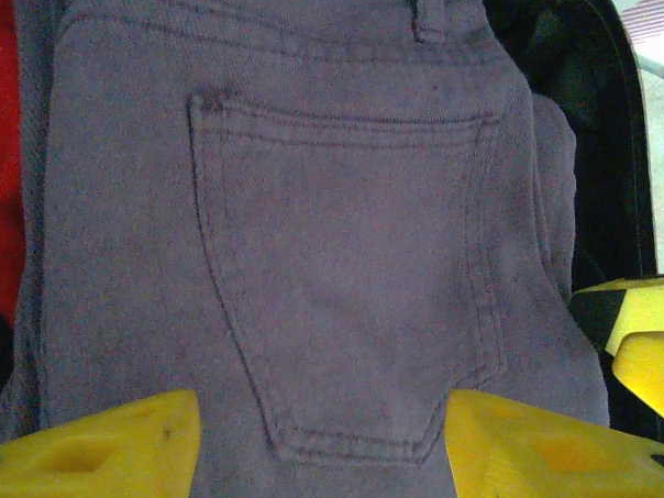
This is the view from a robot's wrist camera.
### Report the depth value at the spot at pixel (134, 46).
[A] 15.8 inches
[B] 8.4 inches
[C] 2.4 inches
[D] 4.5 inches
D

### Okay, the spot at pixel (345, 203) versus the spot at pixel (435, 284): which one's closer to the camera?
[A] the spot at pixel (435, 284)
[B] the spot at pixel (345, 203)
B

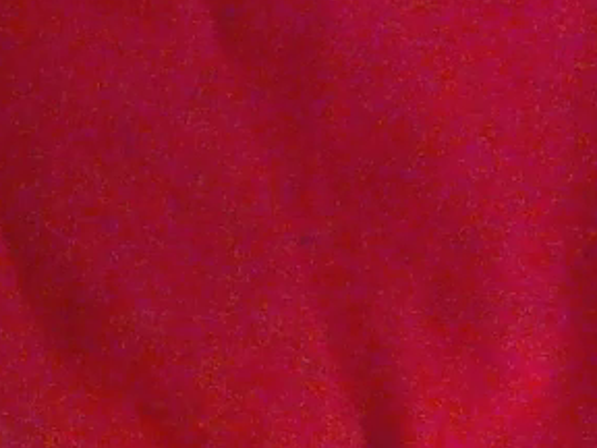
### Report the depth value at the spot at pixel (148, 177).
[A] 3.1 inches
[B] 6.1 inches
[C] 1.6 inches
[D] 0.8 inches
A

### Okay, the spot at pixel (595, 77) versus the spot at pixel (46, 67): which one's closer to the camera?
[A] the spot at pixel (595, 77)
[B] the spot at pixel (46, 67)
B

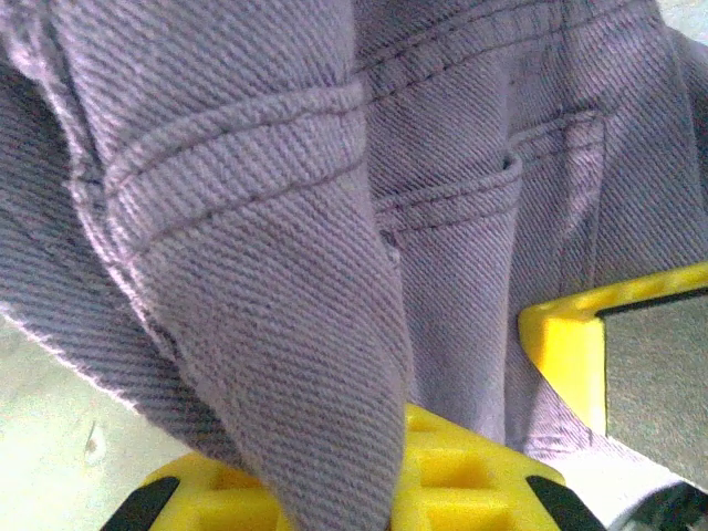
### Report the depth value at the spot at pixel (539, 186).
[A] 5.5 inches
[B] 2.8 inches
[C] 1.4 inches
A

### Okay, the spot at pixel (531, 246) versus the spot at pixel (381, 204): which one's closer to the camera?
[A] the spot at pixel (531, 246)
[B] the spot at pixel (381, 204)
B

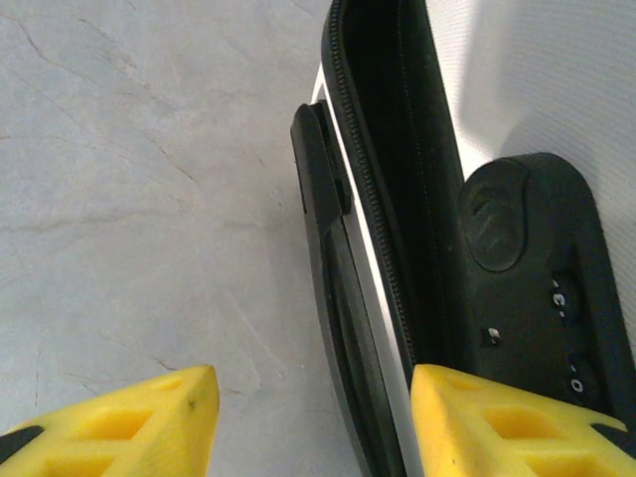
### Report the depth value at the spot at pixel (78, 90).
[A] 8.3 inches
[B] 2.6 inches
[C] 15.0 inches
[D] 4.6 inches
A

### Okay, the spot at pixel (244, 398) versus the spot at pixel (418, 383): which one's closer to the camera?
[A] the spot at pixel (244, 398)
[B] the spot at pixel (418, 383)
B

